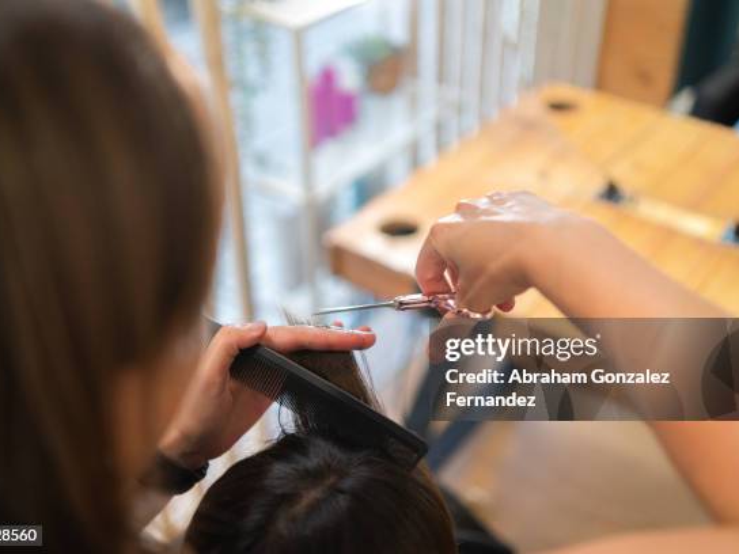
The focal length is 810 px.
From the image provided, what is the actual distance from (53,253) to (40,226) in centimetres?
1

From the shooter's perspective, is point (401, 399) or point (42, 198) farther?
point (401, 399)

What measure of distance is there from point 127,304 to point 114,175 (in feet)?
0.18

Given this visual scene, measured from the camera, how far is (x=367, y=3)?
1.66 meters

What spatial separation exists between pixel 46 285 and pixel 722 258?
101 cm

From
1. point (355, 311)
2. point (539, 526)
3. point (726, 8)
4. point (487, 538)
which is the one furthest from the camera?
point (726, 8)

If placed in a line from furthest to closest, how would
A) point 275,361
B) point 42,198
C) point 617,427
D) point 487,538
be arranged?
point 487,538, point 617,427, point 275,361, point 42,198

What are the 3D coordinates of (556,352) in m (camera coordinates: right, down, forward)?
(0.15, 0.06, 0.66)

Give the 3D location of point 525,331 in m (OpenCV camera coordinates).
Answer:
(0.13, 0.05, 0.67)

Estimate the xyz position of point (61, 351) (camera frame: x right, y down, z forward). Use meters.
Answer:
(-0.12, 0.03, 0.33)

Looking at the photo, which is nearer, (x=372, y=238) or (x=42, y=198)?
(x=42, y=198)

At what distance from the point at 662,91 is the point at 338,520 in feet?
6.96

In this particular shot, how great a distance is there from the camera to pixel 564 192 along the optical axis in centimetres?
119

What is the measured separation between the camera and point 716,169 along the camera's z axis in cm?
131

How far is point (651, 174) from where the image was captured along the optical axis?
4.30 ft

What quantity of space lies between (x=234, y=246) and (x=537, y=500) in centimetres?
82

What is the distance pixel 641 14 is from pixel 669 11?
69 millimetres

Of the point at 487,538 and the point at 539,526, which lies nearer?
the point at 487,538

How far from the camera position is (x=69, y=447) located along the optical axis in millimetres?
347

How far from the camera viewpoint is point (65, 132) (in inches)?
12.3

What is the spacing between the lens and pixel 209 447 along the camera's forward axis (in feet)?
2.06

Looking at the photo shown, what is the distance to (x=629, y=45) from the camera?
7.48 ft

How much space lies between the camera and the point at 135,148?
0.33 m
